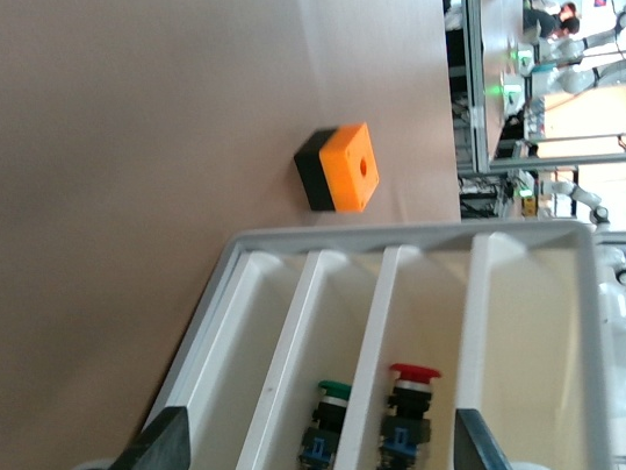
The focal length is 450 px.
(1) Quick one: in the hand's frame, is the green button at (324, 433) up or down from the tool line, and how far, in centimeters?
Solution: You'd move 8.5cm down.
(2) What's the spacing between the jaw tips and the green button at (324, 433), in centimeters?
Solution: Approximately 19.7cm.
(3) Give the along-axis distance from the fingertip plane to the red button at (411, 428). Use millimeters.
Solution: 149mm in the pointing direction.
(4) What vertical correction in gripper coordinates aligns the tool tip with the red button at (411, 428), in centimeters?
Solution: Move the gripper 6.8cm down.
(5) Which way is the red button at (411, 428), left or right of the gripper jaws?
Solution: My answer: right.
